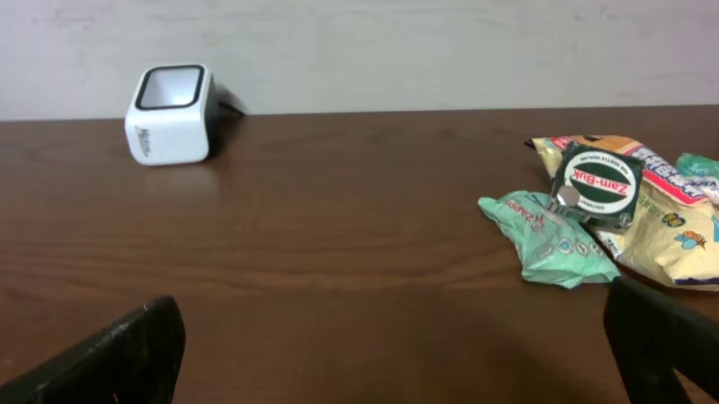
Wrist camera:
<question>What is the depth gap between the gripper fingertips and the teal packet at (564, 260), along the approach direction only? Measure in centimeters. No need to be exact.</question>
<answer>Roughly 18 cm</answer>
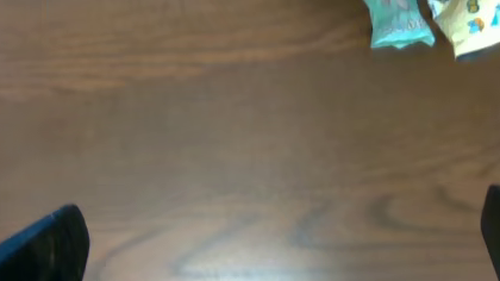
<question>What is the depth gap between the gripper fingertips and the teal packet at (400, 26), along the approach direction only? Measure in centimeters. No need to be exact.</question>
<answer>Roughly 37 cm</answer>
